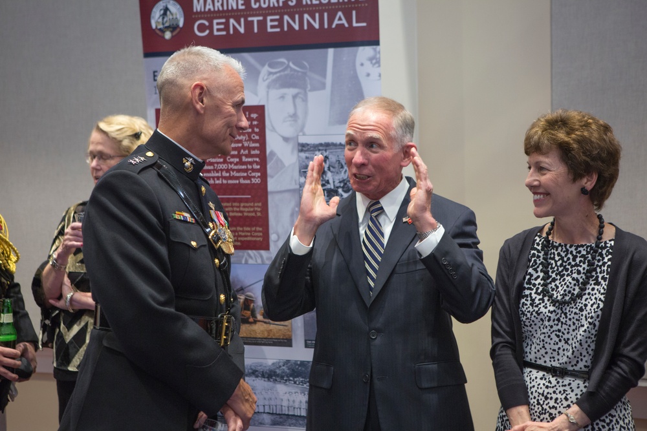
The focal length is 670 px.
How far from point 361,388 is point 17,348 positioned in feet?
5.53

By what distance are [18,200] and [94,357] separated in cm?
275

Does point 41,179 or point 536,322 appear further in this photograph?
point 41,179

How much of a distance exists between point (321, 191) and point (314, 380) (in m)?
0.71

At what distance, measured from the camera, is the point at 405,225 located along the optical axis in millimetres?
2486

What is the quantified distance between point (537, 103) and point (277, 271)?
6.09ft

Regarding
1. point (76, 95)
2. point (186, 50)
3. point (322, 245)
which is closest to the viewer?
point (186, 50)

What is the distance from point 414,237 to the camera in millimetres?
2457

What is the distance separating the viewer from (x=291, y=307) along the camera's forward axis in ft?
8.28

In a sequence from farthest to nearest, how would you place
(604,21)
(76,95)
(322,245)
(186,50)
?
(76,95) → (604,21) → (322,245) → (186,50)

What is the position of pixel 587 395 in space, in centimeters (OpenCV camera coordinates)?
(93, 63, 234)

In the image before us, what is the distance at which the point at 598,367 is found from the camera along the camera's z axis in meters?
2.33

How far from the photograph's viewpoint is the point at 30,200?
4.38 metres

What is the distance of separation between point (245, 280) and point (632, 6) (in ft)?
8.07

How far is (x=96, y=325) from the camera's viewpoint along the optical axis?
214 centimetres

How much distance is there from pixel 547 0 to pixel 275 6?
1.42 metres

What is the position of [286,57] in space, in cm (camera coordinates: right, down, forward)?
(-20, -85, 357)

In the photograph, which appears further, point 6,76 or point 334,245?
point 6,76

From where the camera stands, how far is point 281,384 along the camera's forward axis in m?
3.69

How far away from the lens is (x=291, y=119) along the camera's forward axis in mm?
3590

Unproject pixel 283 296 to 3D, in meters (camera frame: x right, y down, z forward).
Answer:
(-0.15, 0.30, 2.47)

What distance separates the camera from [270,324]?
12.1 ft

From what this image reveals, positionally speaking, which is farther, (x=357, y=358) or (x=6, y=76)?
(x=6, y=76)
